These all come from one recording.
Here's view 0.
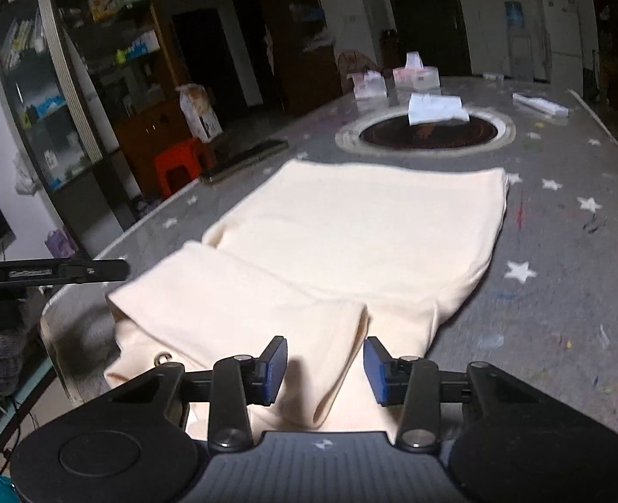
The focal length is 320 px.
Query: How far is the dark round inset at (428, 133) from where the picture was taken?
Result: 0.47 m
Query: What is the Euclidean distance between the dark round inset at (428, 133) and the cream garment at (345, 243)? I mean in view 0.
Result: 0.32 m
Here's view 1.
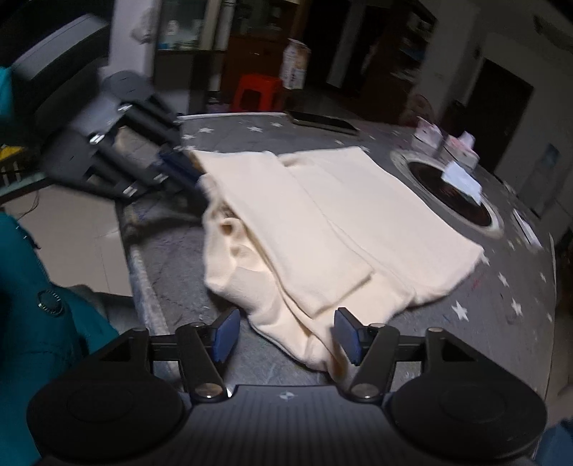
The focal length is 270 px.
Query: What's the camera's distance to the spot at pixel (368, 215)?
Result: 0.31 m
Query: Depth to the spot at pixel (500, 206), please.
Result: 0.57 m
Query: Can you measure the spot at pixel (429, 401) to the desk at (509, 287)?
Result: 0.40 m
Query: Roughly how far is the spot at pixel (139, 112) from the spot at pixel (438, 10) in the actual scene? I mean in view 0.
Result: 4.11 m
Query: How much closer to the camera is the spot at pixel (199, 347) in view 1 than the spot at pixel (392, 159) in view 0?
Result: 0.33 m
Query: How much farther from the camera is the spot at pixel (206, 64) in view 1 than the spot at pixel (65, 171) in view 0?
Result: 0.21 m
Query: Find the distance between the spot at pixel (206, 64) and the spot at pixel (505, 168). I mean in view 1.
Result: 4.64 m
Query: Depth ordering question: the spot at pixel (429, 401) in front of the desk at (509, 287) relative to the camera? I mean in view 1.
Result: Yes
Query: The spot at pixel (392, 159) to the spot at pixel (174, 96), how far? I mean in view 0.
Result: 2.27 m
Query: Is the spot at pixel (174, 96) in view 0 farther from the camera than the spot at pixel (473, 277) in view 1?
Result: Yes
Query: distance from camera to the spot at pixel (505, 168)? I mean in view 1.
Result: 3.23 m
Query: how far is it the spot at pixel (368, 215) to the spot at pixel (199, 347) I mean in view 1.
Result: 0.27 m
